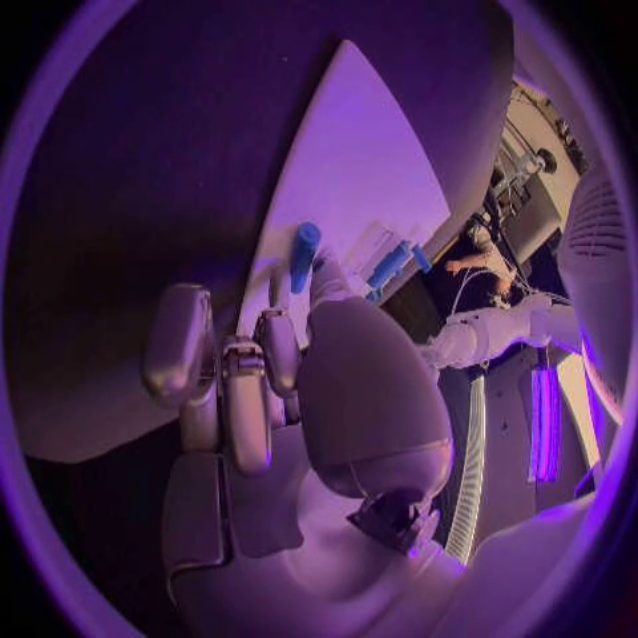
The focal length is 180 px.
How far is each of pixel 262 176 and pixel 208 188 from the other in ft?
0.08

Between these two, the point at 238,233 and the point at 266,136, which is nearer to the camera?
the point at 266,136

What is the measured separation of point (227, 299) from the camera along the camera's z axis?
0.12 meters

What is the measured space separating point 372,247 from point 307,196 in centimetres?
9.6

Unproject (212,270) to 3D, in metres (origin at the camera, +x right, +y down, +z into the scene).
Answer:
(-0.061, -0.022, 0.093)

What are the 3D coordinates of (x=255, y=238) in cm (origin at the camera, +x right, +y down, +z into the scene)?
(-3.5, -3.7, 9.8)

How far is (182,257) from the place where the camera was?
0.07 metres

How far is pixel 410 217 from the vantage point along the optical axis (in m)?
0.19

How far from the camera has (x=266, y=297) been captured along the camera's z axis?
5.80 inches

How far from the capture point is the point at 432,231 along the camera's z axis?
11.89 inches

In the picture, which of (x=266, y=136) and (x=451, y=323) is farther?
(x=451, y=323)

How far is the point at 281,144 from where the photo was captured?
0.06m

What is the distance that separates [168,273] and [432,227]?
0.39 meters

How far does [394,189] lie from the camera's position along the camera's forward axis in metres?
0.13

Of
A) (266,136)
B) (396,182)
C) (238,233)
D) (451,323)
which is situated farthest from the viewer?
(451,323)

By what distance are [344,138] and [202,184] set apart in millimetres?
68

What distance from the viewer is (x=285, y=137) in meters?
0.06

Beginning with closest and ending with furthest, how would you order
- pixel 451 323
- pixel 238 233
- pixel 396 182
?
pixel 238 233 < pixel 396 182 < pixel 451 323

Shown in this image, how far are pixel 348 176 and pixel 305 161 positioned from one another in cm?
3.4

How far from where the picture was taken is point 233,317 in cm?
14.5

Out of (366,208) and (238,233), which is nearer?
(238,233)

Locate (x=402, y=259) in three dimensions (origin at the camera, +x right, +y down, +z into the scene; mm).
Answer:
(100, -53, 187)

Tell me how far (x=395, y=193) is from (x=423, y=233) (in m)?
0.19
